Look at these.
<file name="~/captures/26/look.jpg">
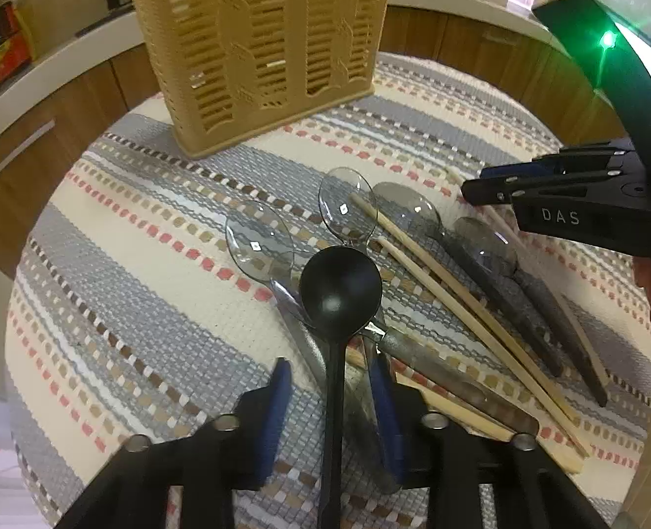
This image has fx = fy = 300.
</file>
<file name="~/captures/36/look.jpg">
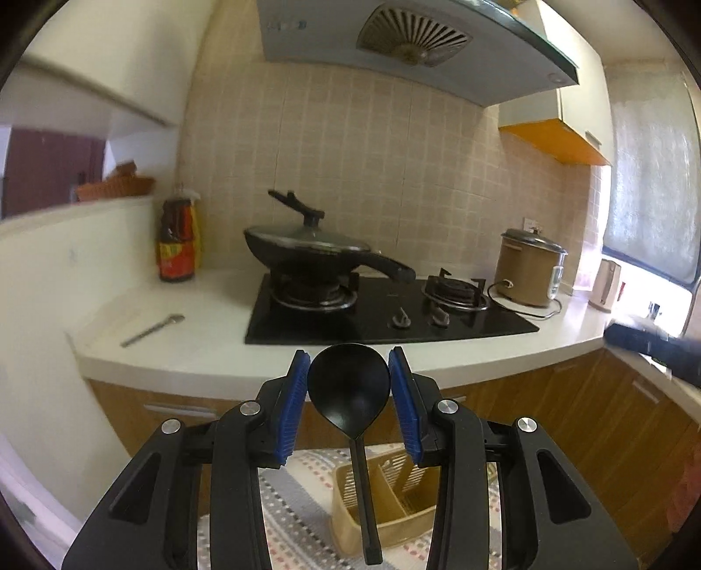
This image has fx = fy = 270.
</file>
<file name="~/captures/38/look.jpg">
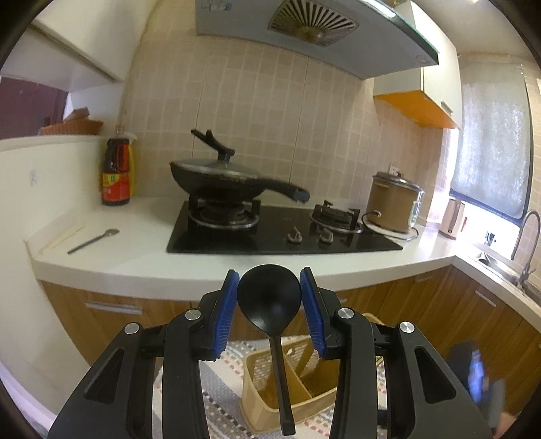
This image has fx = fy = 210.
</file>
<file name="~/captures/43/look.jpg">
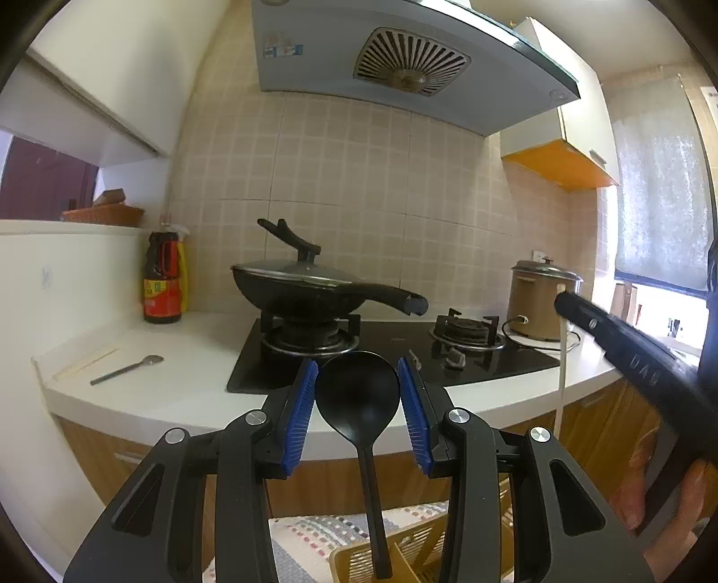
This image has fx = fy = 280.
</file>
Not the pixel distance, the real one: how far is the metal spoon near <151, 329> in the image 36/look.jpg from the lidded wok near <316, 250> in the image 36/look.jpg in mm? 368 millimetres
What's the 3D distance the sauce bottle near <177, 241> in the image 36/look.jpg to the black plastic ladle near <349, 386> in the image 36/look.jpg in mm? 732 millimetres
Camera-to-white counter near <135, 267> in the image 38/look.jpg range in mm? 318 millimetres
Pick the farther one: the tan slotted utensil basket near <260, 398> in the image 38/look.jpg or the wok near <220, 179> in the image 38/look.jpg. The wok
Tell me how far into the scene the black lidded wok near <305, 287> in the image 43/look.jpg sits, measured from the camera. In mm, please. 452 millimetres
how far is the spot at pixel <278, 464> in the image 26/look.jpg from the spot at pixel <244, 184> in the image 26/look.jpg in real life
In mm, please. 166 millimetres
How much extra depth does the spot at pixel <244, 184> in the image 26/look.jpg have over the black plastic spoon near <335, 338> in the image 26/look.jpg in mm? 63 millimetres
